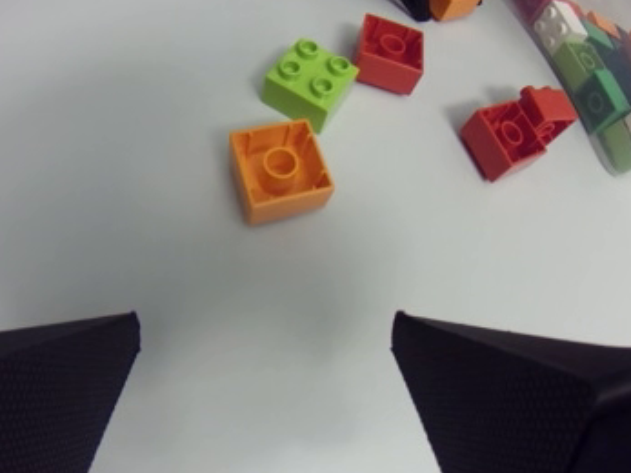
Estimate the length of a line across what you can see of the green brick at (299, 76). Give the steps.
Physical size ≈ 3.1 cm
Endpoints: (277, 63), (339, 101)
Size in pixels = sqrt((339 - 277)^2 + (101 - 63)^2) = 73 px
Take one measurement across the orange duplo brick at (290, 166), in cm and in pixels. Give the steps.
Physical size ≈ 3.4 cm
Endpoints: (235, 181), (321, 158)
Size in pixels = sqrt((321 - 235)^2 + (181 - 158)^2) = 89 px
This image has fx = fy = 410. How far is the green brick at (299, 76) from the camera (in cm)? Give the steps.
Distance = focal length * physical size / size in pixels = 410 * 3.1 / 73 = 17.4 cm
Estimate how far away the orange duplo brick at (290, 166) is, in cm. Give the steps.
Distance = focal length * physical size / size in pixels = 410 * 3.4 / 89 = 15.7 cm
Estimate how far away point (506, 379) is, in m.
0.061
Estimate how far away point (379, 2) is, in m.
0.228
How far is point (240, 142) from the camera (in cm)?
15.7
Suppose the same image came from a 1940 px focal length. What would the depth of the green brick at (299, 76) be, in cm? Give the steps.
Distance = focal length * physical size / size in pixels = 1940 * 3.1 / 73 = 82.4 cm
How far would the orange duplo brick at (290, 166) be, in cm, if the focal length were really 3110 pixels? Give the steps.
Distance = focal length * physical size / size in pixels = 3110 * 3.4 / 89 = 118.8 cm
